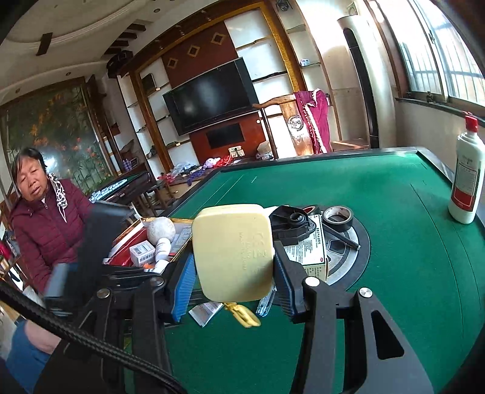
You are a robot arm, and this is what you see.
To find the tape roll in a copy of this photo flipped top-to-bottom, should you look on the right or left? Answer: Right.
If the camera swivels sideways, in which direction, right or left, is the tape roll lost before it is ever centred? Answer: Left.
